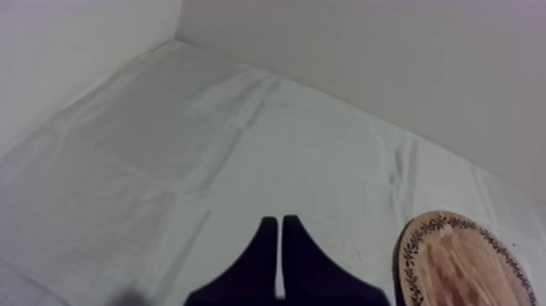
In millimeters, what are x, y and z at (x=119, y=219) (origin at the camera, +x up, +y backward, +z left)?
(-68, -303, 165)

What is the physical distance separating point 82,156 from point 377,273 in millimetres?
388

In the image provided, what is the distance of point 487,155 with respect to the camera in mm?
574

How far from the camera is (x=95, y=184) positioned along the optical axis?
0.33m

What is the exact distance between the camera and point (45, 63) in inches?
13.79

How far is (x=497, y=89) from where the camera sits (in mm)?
495

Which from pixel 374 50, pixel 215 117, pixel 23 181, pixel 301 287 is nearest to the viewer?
pixel 301 287

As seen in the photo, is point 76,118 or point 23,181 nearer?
point 23,181

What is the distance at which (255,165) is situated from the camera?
1.361ft

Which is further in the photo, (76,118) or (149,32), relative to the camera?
(149,32)

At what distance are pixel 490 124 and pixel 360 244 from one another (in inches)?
16.93

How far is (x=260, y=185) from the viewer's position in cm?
38.9

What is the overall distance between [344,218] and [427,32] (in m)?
0.38

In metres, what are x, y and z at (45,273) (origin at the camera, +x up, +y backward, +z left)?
(-0.115, -0.230, 0.222)

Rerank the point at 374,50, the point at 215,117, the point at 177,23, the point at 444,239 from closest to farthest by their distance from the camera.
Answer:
the point at 444,239
the point at 215,117
the point at 374,50
the point at 177,23

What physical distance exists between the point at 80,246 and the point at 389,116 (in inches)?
22.66

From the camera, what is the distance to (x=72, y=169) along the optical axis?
0.33m

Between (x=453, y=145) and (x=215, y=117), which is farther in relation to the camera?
(x=453, y=145)

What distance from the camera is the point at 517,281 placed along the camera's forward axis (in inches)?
13.22

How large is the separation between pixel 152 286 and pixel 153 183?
13.3cm

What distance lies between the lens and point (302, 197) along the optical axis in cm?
39.1

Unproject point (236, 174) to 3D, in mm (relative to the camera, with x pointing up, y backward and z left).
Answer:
(-24, -394, 46)

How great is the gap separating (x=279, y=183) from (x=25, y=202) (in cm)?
32.2
